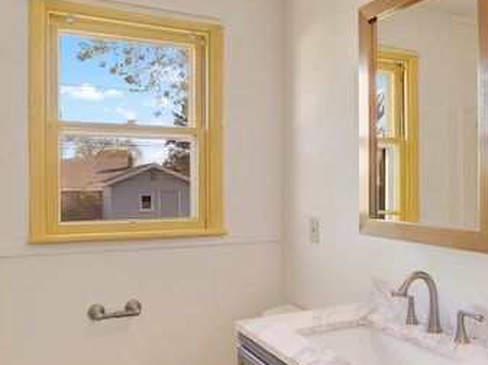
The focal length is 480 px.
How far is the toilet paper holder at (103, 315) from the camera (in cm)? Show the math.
Endpoints: (87, 313), (142, 307)
Physical size ≈ 24.3 cm
Size in pixels = √((142 − 87)² + (313 − 307)²) = 55 px
Depth = focal length × physical size / size in pixels = 480 × 24.3 / 55 = 212.1 cm
